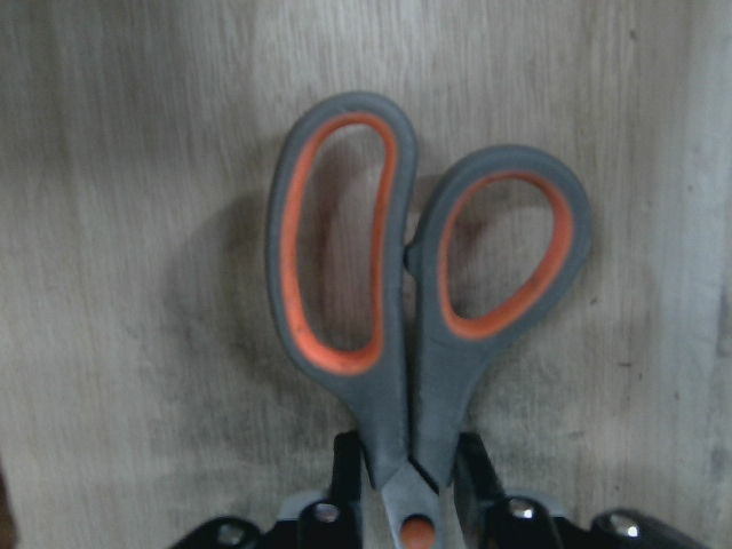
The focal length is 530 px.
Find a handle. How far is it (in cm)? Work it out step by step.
Pixel: (455, 345)
Edges: (407, 266), (519, 335)
Size in pixels = sqrt((519 - 407)^2 + (335 - 266)^2) = 132 px
Real size: about 3.5 cm
Depth = focal length * real size / size in pixels = 530 * 3.5 / 132 = 14.1 cm
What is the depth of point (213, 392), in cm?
15.5
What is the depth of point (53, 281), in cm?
14.8
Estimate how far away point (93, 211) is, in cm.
14.4
